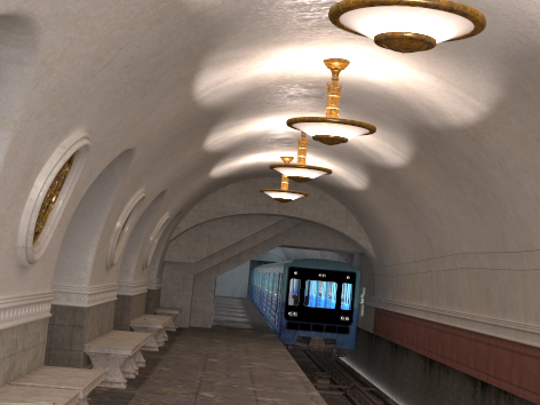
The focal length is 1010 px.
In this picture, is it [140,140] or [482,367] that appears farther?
[482,367]

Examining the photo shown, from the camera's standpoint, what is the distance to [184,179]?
1846 centimetres

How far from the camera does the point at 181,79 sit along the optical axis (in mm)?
10114

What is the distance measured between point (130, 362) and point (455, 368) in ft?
18.0

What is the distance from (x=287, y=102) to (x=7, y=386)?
6.89 meters

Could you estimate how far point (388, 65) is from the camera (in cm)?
1112

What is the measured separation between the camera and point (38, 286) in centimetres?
942

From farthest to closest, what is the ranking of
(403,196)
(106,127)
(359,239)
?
(359,239) > (403,196) > (106,127)

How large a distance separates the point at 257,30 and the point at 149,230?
1013cm

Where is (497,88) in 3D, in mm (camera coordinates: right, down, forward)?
(2272, -1138, 10059)

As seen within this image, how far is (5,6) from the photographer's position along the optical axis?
5.09m

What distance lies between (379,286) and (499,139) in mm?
14646

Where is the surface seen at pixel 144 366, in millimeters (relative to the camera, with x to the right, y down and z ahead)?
(-1929, 2526, 15840)

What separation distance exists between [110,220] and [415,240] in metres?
8.13

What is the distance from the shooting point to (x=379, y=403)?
2056 centimetres

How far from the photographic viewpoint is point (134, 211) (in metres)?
14.9

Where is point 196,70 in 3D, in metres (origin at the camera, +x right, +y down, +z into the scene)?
(-0.74, -1.32, 10.09)

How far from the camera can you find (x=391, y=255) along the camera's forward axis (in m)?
23.1

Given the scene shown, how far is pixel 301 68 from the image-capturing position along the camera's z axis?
38.4ft

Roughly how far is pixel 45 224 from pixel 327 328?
786 inches

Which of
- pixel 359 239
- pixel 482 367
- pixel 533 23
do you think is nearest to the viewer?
pixel 533 23

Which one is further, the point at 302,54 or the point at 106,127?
the point at 302,54
